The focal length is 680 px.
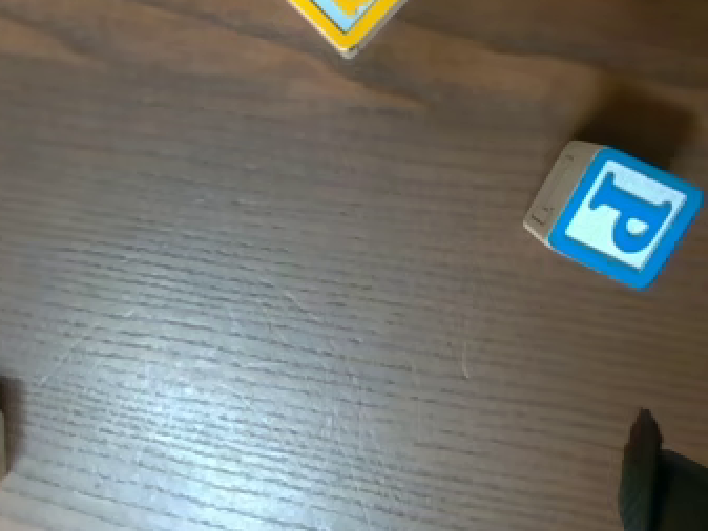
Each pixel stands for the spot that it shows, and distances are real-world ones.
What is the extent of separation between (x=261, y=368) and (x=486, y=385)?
75 mm

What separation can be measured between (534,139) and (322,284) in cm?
7.8

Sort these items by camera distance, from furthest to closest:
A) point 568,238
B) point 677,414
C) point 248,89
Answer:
1. point 677,414
2. point 248,89
3. point 568,238

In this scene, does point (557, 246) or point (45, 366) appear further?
point (45, 366)

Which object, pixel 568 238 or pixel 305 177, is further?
pixel 305 177

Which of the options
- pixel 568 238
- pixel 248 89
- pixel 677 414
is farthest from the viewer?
pixel 677 414

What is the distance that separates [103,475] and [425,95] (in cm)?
17.5

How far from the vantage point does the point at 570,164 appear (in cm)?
20.1

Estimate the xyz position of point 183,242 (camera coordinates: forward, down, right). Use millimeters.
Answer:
(221, -8, -57)

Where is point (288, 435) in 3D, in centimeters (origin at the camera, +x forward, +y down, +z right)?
(23.6, 5.9, -2.3)

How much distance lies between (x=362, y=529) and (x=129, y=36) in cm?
18.5

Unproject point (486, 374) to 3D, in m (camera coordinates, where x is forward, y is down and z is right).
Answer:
(0.230, 0.036, 0.042)

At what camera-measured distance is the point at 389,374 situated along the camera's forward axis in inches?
9.06

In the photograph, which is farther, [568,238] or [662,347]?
[662,347]

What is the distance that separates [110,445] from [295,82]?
5.69 inches

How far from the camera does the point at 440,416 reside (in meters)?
0.234

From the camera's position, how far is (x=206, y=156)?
215mm

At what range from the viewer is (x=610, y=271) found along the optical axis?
0.191m

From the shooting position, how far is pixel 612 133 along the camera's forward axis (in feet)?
0.695

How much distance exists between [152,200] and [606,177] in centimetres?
13.4

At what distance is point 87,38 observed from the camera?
0.678ft

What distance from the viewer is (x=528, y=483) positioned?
23.8 centimetres

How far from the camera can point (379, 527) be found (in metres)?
0.244
